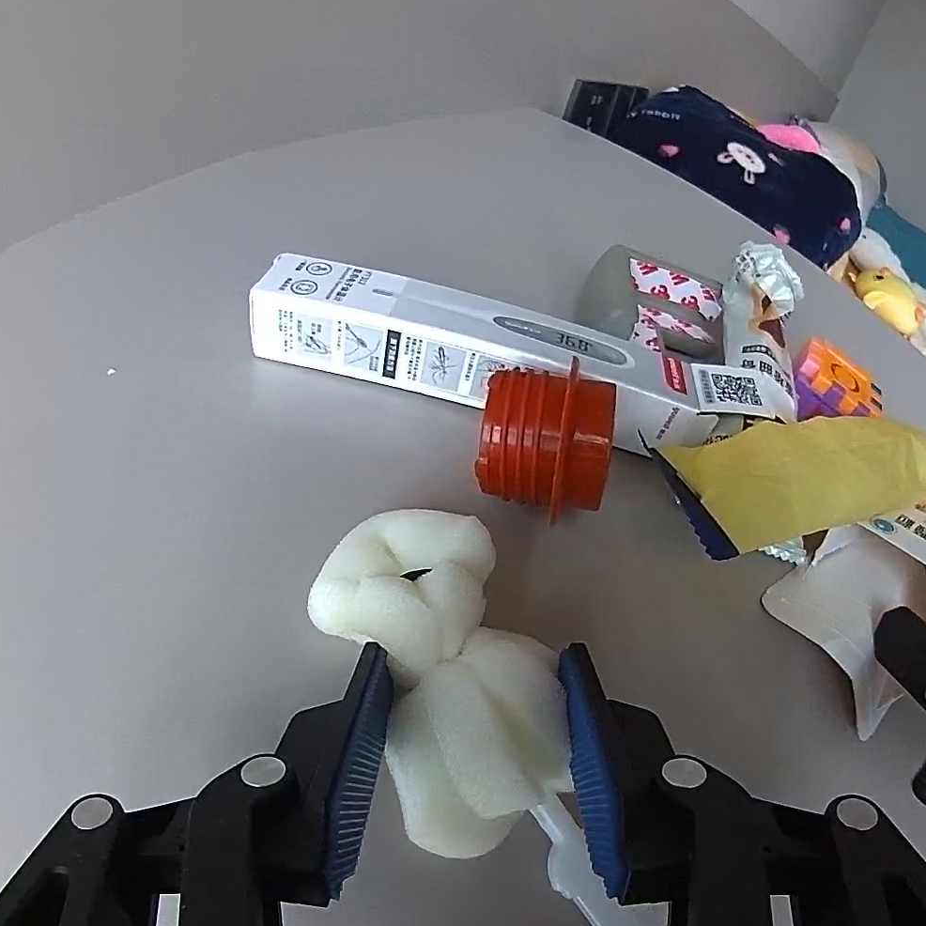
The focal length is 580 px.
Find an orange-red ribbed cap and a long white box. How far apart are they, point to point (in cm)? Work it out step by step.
Orange-red ribbed cap: at (547, 435), depth: about 13.3 cm
Long white box: at (429, 341), depth: about 16.2 cm
Difference in the image plane: about 4.5 cm
Depth difference = 16.2 - 13.3 = 2.9 cm
Distance = sqrt(difference in the image plane^2 + depth difference^2) = sqrt(4.5^2 + 2.9^2) = 5.4 cm
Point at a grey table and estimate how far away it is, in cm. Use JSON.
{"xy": [7, 519], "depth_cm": 12.1}
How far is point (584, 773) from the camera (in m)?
0.091
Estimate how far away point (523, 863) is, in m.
0.112
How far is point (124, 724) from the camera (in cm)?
10.6
